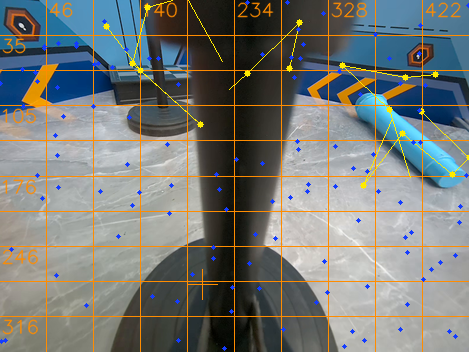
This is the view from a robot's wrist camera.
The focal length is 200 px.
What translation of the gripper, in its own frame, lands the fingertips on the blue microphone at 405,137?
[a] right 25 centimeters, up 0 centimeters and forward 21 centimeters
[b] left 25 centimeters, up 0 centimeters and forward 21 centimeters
a
